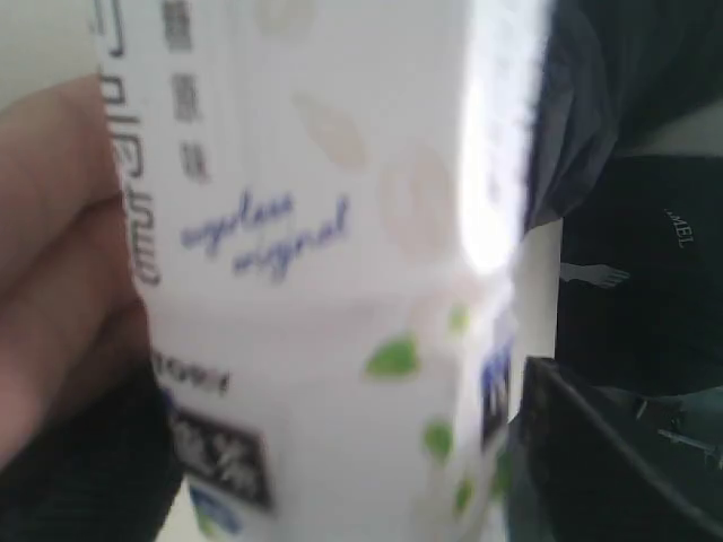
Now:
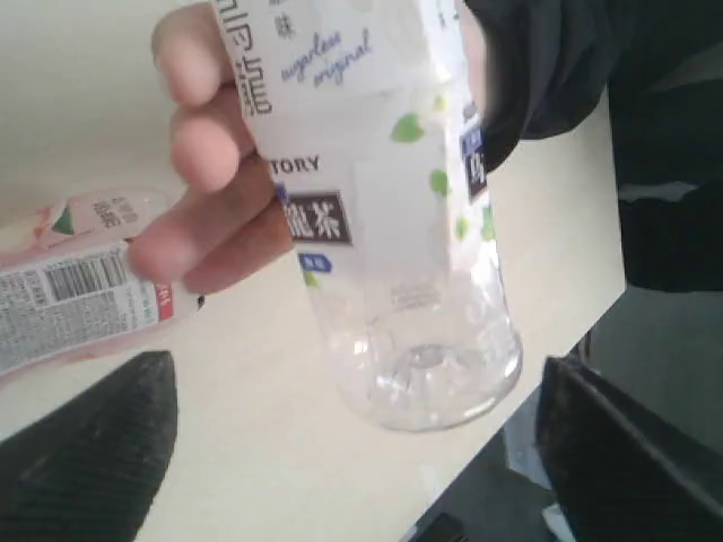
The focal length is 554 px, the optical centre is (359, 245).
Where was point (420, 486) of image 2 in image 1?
out of view
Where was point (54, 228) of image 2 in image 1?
out of view
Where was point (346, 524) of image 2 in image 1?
out of view
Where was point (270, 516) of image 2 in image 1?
out of view
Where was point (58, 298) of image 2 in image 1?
out of view
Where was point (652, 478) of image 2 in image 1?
on the gripper
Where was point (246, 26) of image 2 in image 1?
moved
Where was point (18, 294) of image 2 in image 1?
out of view
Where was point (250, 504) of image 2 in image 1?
out of view
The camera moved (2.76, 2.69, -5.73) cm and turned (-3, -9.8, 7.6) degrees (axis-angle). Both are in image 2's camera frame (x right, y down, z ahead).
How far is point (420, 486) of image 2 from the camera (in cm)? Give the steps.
Same point in image 1: out of view, so can't triangulate
Depth by eye ≈ 43.9 cm
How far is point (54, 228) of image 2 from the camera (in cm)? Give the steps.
Same point in image 1: out of view, so can't triangulate
Depth by eye ≈ 20.2 cm
